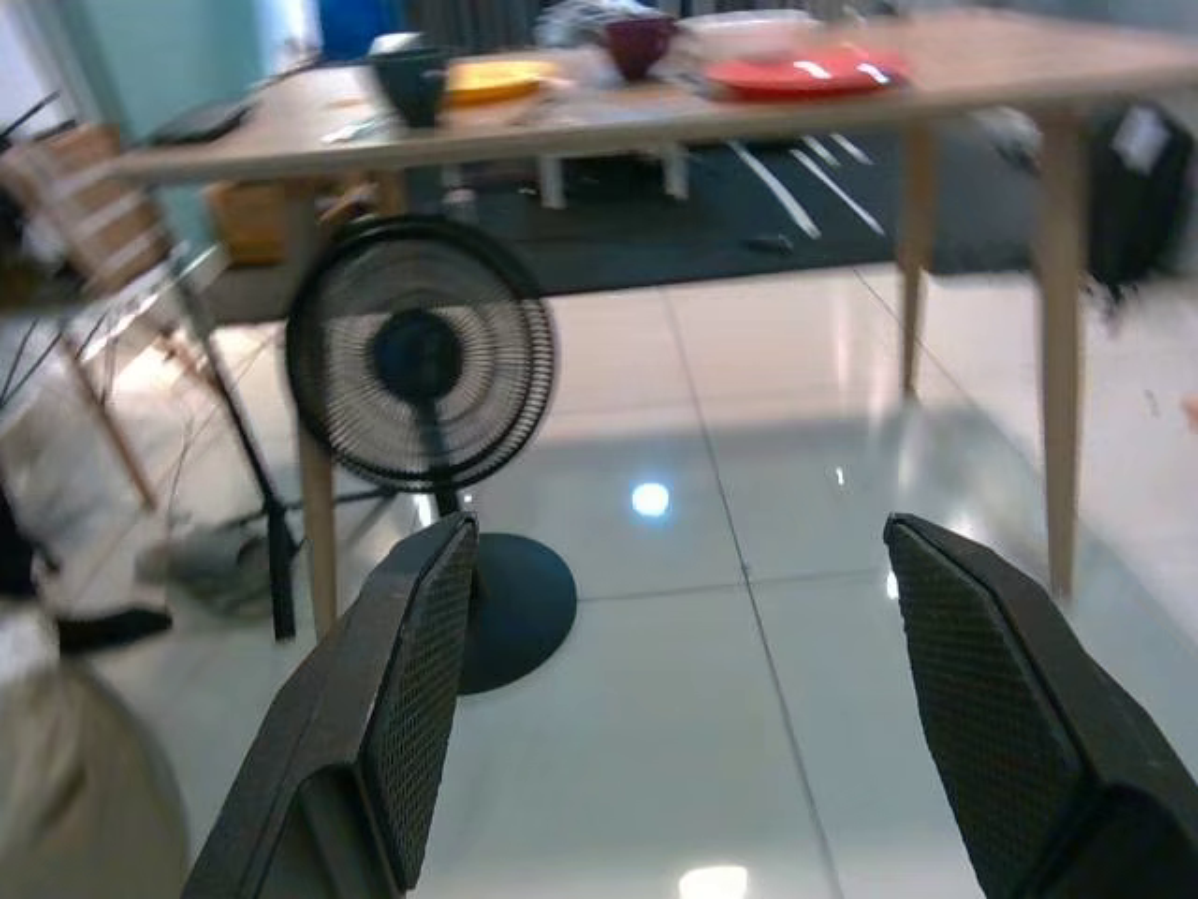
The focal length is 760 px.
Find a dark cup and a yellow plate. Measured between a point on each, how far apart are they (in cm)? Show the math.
Dark cup: at (639, 42), depth ≈ 85.5 cm
Yellow plate: at (506, 79), depth ≈ 83.0 cm
Gap across the image ≈ 15.6 cm
Depth gap = 85.5 - 83.0 = 2.5 cm
Straight-line distance = √(gap across the image² + depth gap²) = √(15.6² + 2.5²) = 15.8 cm
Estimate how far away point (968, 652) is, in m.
0.086
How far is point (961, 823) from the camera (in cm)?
8.6
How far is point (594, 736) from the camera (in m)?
0.920
